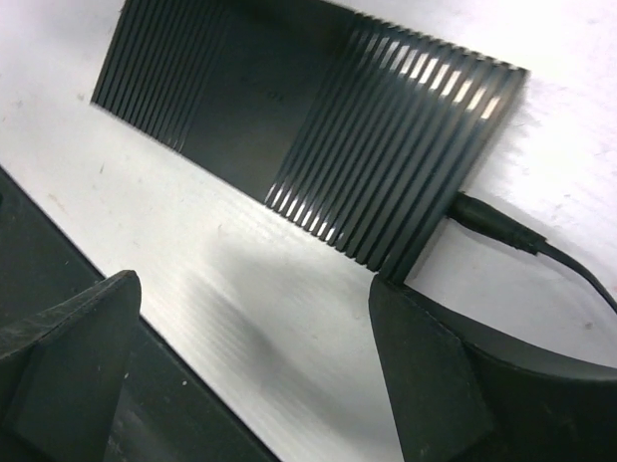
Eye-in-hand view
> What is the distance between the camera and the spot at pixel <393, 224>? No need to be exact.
The depth is 13 cm.
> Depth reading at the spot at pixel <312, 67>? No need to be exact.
13 cm, roughly.
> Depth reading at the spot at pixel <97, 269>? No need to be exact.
That's 20 cm.
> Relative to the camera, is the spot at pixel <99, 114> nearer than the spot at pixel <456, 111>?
Nope
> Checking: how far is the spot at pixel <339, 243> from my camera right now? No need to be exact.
Roughly 13 cm.
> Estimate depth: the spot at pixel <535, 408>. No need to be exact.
Somewhere near 6 cm.
